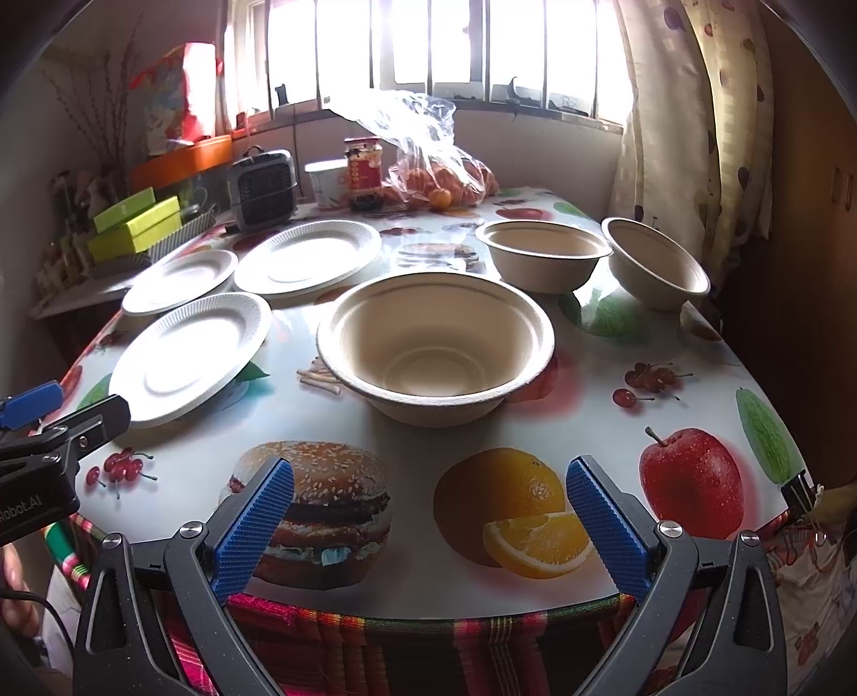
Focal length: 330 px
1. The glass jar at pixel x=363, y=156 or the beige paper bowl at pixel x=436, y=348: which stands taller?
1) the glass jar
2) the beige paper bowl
1
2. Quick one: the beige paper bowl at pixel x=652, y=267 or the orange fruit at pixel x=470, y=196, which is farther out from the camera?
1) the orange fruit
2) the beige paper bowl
1
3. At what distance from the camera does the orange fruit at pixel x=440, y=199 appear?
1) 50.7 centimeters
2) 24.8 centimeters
1
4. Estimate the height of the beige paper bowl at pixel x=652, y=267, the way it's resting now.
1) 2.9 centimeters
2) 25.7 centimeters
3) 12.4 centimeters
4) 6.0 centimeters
4
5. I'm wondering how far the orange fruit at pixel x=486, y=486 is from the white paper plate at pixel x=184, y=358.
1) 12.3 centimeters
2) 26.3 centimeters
2
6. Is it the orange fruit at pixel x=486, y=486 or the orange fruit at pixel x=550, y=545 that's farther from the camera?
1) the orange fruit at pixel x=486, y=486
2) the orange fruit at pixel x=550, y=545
1
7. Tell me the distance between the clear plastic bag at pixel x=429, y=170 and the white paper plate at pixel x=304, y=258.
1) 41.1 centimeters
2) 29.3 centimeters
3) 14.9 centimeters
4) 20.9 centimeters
2
